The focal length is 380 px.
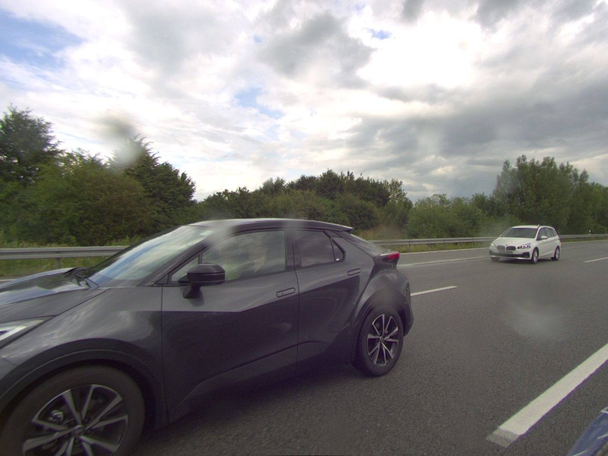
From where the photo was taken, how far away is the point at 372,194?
70384 millimetres

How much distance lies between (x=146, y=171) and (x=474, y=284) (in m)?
26.0

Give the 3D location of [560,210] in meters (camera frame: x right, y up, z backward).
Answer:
(32.40, 2.12, -47.04)

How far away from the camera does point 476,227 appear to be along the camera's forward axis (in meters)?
33.1

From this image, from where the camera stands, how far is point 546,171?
4535 cm

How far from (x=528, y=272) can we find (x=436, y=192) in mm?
43965

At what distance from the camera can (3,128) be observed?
2777 centimetres

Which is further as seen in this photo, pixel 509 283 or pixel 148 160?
pixel 148 160

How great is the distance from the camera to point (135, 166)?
2832 centimetres

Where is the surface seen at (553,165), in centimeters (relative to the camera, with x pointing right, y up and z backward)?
(2955, 710, -4423)

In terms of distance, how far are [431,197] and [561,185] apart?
15.3 m

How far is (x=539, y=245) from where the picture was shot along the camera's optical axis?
1561cm

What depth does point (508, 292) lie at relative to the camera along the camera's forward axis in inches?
326

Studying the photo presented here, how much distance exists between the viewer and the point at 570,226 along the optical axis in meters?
51.8

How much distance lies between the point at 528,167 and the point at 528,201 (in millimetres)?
4928

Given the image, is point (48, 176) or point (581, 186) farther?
point (581, 186)

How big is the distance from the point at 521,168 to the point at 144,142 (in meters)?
44.0

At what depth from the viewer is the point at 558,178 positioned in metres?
44.0

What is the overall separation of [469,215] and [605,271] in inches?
926

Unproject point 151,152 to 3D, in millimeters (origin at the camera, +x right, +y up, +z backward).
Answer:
(-11761, 5634, -29266)

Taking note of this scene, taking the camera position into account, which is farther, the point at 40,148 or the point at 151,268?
the point at 40,148

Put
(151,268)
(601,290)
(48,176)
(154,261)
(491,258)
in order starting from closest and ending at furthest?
(151,268), (154,261), (601,290), (491,258), (48,176)

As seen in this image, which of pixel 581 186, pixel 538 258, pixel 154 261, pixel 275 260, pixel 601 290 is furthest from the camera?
pixel 581 186
